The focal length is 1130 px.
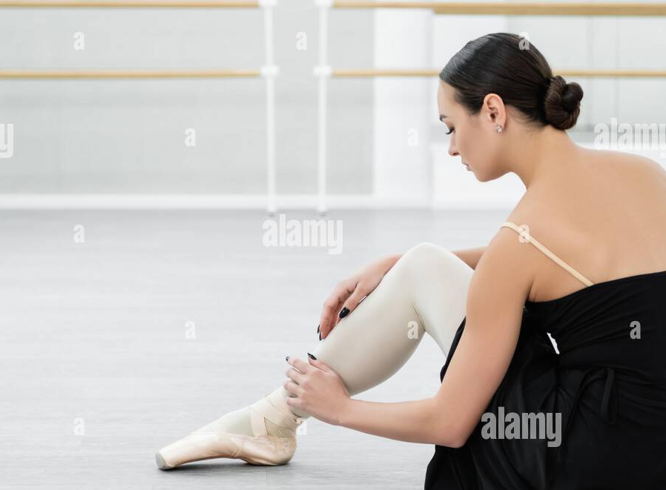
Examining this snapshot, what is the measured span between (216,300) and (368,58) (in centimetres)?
254

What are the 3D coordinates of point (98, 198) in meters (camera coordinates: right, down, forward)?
(-1.06, -0.21, 5.08)

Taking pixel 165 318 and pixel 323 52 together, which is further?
pixel 323 52

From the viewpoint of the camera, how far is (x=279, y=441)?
155 centimetres

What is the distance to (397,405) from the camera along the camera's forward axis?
129 cm

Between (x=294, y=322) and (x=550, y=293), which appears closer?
(x=550, y=293)

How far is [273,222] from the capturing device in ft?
14.8

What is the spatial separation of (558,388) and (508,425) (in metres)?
0.07

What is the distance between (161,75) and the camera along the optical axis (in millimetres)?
4662

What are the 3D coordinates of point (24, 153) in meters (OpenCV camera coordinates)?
(-1.38, -0.41, 5.03)

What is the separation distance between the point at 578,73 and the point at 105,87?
2.06 meters

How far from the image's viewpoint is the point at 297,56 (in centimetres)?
509

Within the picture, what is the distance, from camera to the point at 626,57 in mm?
4901

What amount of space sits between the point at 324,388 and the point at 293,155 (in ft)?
12.6

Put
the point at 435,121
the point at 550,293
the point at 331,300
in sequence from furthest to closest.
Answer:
the point at 435,121 → the point at 331,300 → the point at 550,293

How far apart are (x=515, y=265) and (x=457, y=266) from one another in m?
0.20

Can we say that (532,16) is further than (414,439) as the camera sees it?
Yes

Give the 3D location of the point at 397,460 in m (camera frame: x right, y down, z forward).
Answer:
(0.09, 0.31, 1.60)

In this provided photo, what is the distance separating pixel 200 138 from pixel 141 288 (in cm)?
219

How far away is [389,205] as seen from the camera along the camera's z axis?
516cm

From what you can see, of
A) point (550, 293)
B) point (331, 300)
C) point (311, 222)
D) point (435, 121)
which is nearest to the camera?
point (550, 293)

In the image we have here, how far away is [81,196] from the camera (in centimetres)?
508

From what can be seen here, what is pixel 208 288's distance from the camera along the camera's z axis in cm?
300
